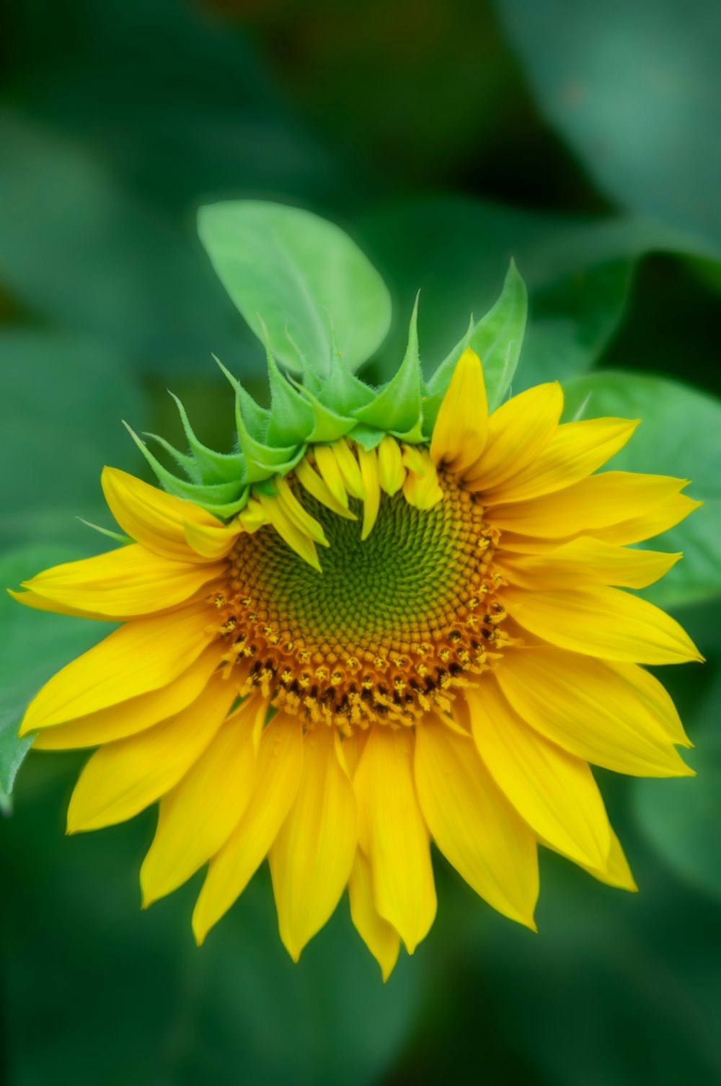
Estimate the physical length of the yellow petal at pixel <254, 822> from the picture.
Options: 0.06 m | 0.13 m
0.06 m
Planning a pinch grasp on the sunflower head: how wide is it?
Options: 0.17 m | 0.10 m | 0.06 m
0.17 m
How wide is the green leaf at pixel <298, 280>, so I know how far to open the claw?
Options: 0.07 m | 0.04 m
0.04 m
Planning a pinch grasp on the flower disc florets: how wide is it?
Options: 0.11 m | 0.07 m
0.07 m
